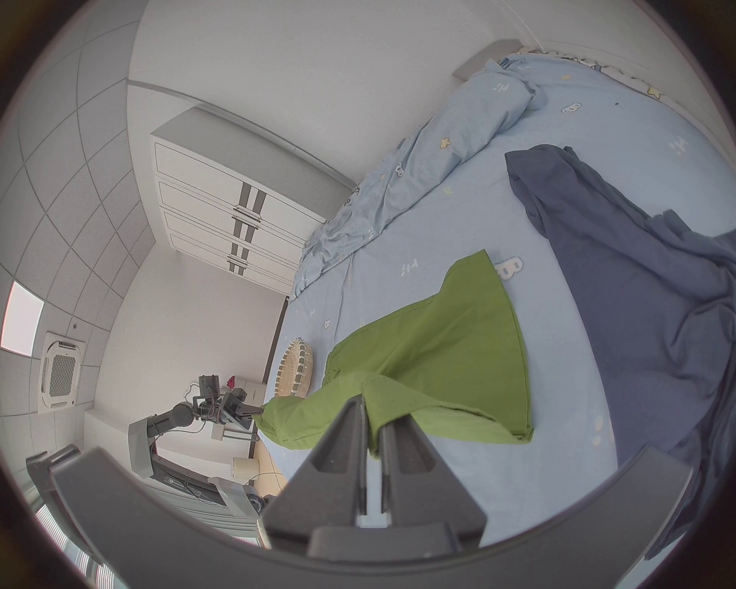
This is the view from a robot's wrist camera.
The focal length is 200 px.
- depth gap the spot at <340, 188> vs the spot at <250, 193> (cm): 39.4
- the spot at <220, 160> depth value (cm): 97.2
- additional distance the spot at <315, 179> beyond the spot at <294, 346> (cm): 63.3
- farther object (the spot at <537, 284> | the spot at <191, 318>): spot at <191, 318>
